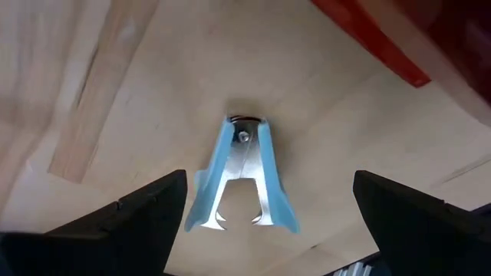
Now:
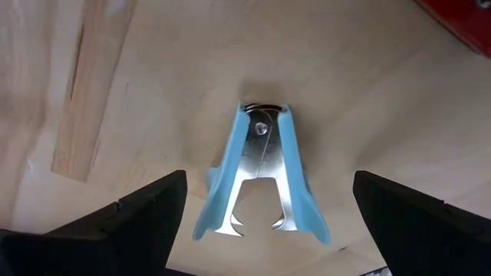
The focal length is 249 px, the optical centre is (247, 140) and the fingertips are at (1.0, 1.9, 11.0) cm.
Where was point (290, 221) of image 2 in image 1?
[267, 217]
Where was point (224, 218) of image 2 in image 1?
[210, 214]
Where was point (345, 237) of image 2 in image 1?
[316, 234]
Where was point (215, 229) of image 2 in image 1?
[202, 223]
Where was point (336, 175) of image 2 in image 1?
[307, 177]
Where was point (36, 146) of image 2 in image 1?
[37, 149]
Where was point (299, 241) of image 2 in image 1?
[275, 237]
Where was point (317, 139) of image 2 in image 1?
[291, 146]
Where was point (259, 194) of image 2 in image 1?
[241, 192]
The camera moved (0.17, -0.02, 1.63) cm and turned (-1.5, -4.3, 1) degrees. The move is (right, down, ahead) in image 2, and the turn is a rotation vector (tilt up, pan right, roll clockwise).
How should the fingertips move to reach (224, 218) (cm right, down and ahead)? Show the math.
Same point in image 1: (210, 214)
Lens distortion: small, but the parallax is too slight for a reliable depth
Depth by eye: about 9.6 cm
Right of the camera = (x - centre x) * depth / focal length = (224 - 247) * 9.6 / 249 = -0.9 cm
Down from the camera = (y - centre y) * depth / focal length = (218 - 140) * 9.6 / 249 = 3.0 cm
From the fingertips = (right, down, depth) - fingertips = (-0.9, 3.0, 9.6) - (1.0, 1.9, 11.0) = (-1.9, 1.1, -1.4) cm
If I closed now, would that point be between the fingertips? yes
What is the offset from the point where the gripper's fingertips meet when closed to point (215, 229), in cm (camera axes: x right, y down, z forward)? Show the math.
Same point in image 1: (202, 223)
Lens distortion: small
Without the rotation = (202, 223) rotated by (1.5, 4.3, -1) degrees = (223, 216)
Shift in y = 216 - 229 = -13 px
Pixels from centre = 216 - 140 = 76 px
Depth = (focal length * move down - pixels from centre * move ahead) / shift = (249 * (-0.02) - 76 * 1.63) / (-13) = (-4.98 - 123.88) / (-13) = -128.86 / (-13) = 9.9 cm
Right of the camera = (x - centre x) * depth / focal length = (215 - 247) * 9.9 / 249 = -1.3 cm
Down from the camera = (y - centre y) * depth / focal length = (229 - 140) * 9.9 / 249 = 3.5 cm
From the fingertips = (right, down, depth) - fingertips = (-1.3, 3.5, 9.9) - (1.0, 1.9, 11.0) = (-2.3, 1.6, -1.1) cm
If I closed now, would that point be between the fingertips? maybe
